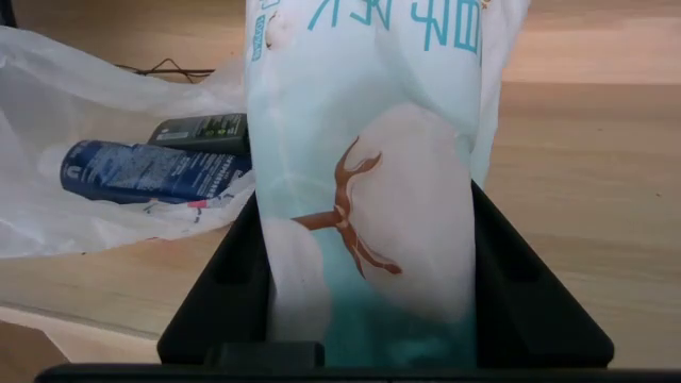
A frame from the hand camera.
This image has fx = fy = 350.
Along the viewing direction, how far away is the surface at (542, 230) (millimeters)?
283 mm
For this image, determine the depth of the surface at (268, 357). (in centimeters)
6 cm
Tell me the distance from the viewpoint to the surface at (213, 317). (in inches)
3 in
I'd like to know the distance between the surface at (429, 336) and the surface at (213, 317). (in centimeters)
5 cm
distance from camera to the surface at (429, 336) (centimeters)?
8 cm
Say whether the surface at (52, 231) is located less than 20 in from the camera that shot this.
Yes
